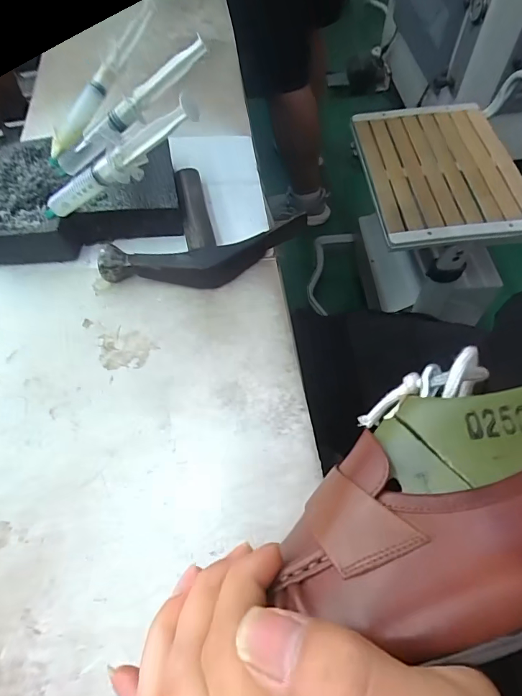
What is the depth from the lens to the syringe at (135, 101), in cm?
32.6
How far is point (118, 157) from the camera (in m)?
0.278
